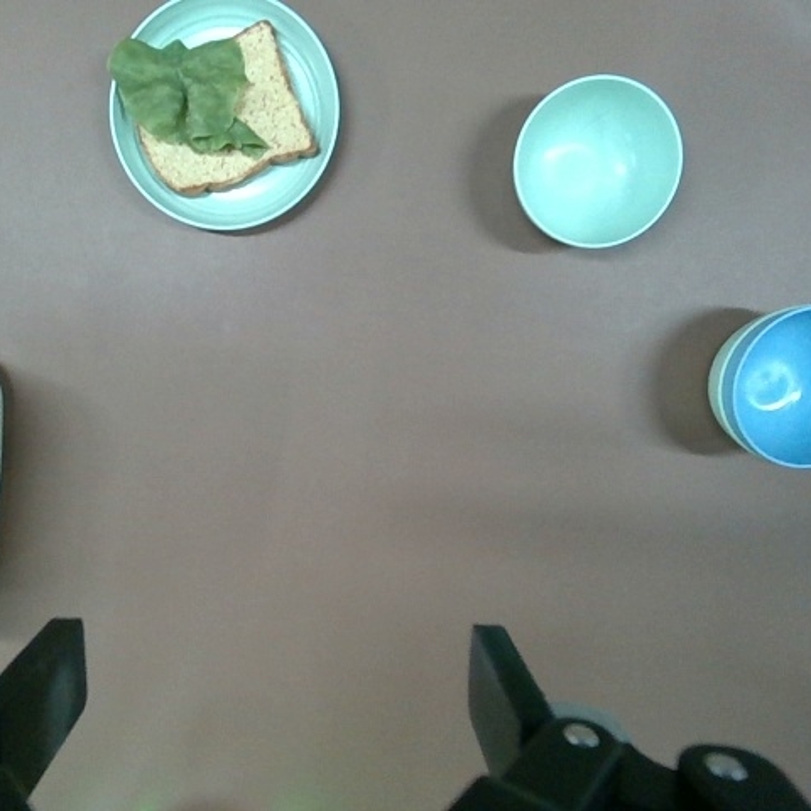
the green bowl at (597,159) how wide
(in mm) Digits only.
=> 132
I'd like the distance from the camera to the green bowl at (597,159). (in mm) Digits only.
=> 572
